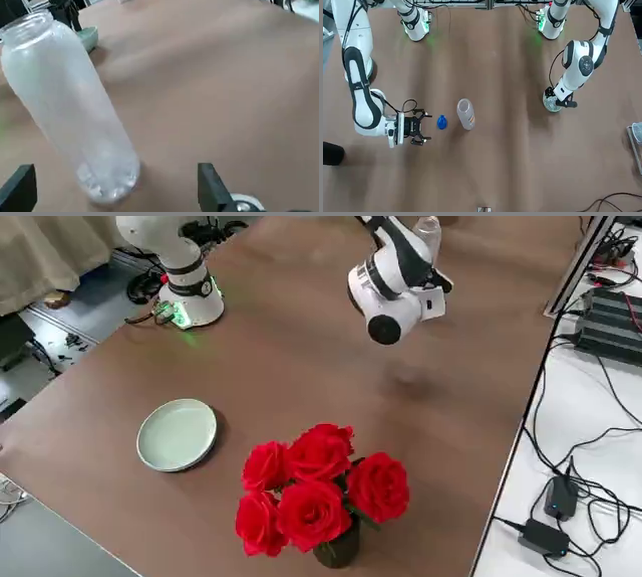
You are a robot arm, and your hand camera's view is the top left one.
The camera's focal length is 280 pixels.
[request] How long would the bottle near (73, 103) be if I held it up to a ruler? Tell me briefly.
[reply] Maybe 241 mm.
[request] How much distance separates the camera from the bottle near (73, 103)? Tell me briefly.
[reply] 285 mm from the camera.
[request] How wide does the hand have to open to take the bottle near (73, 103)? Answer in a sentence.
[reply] I'd estimate 82 mm.
